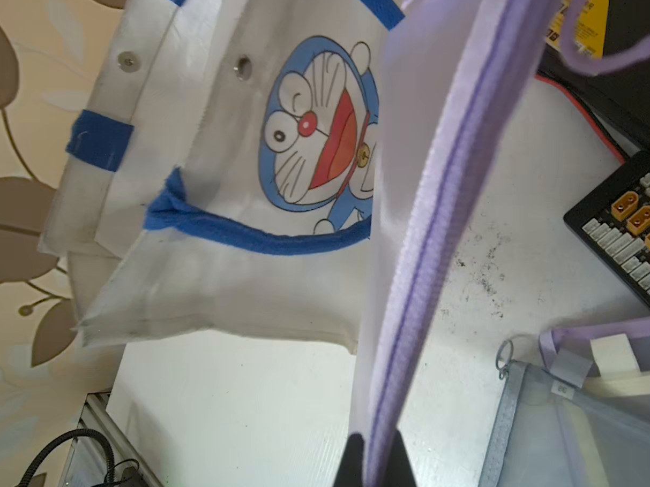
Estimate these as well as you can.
farther target (the spot at x=68, y=25, the spot at x=433, y=462): the spot at x=68, y=25
true distance the spot at x=82, y=93 to the spot at x=104, y=472: 595mm
3D distance between the spot at x=236, y=438 and the spot at x=68, y=25: 643mm
depth margin the spot at x=82, y=93 over the spot at x=435, y=394: 351mm
3D dist the spot at x=598, y=357 to the spot at x=433, y=462: 155mm
the spot at x=236, y=438 depth: 462mm
camera range to the spot at x=598, y=357: 217mm
